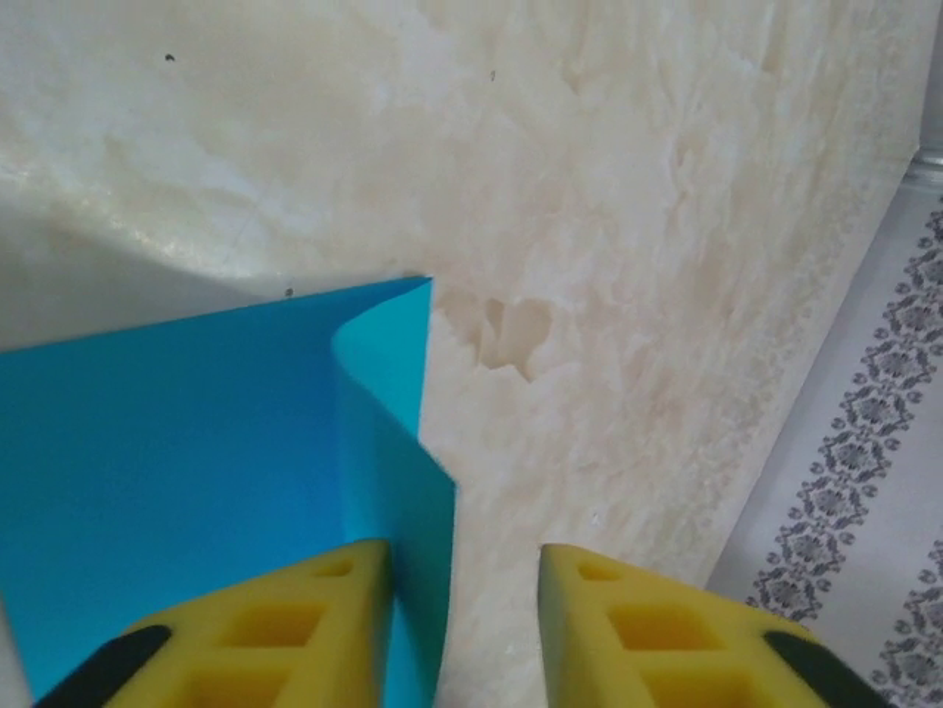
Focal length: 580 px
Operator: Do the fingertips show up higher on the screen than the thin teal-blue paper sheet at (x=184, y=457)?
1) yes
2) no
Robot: 2
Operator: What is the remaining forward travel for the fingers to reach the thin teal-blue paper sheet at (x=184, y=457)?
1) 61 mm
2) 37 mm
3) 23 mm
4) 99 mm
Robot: 3
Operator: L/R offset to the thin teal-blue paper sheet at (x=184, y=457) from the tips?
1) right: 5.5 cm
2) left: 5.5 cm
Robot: 2
